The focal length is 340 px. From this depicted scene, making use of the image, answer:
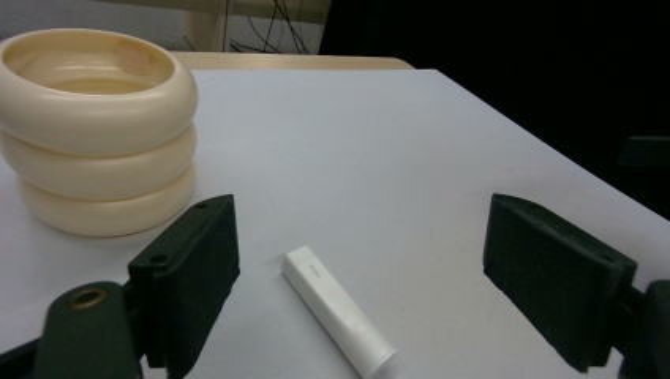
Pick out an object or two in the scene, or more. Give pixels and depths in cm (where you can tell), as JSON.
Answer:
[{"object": "rings", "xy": [97, 119]}, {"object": "stick", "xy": [340, 321], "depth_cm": 20.5}]

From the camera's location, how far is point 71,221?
20.4cm

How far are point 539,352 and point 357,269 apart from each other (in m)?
0.147

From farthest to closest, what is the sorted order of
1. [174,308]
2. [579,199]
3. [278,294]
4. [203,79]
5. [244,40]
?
[244,40] → [579,199] → [203,79] → [278,294] → [174,308]

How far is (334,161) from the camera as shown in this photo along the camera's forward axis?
1.174 ft

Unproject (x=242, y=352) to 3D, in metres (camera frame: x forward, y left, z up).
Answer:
(0.193, 0.052, -0.092)

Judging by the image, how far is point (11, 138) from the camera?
0.178m

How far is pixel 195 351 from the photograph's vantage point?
0.071 m

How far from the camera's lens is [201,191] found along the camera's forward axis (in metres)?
0.275

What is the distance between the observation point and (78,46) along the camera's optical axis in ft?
0.712

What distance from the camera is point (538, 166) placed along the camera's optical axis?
0.490 meters

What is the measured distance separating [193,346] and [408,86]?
0.578 meters

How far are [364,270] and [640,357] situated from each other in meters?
0.207

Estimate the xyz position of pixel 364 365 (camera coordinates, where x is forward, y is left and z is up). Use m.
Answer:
(0.193, -0.016, -0.099)

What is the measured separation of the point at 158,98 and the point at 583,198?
511 mm

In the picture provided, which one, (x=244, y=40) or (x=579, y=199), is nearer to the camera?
(x=579, y=199)

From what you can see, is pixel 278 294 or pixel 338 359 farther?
pixel 278 294

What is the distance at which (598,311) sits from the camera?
6.7cm
